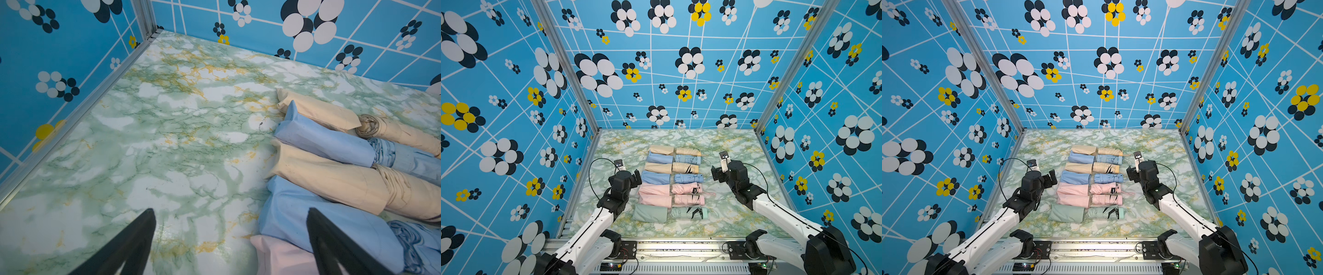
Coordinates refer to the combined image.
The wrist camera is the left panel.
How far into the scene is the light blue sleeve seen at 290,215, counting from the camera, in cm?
roughly 20 cm
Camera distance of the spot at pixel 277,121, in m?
roughly 0.33 m
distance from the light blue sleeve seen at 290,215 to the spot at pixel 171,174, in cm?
roughly 18 cm
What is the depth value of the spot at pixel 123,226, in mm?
roughly 199 mm
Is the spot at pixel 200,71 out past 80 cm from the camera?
no
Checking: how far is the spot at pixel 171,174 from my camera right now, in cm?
roughly 24 cm
